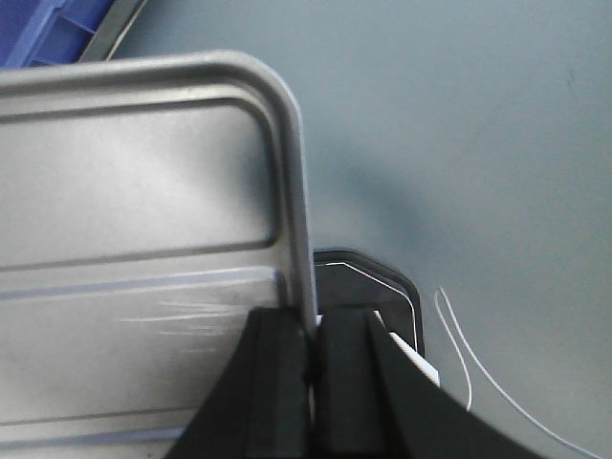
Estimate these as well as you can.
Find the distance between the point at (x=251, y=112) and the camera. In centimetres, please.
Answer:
11.3 centimetres
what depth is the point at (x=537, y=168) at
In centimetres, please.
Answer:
94.0 centimetres
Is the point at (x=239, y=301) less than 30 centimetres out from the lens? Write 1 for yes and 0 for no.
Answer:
1
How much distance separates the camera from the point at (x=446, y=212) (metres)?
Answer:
0.943 metres
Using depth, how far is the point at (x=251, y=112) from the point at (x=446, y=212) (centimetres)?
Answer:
88.2 centimetres
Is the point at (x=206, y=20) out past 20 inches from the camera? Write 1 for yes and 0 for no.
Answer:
1
